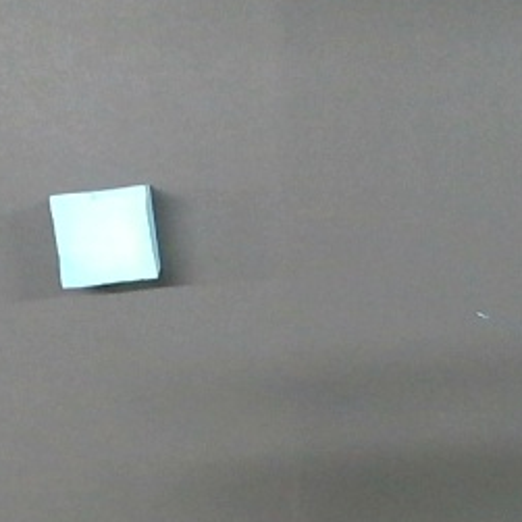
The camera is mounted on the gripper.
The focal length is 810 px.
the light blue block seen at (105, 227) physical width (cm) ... 6.4
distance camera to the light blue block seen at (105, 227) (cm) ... 50.8
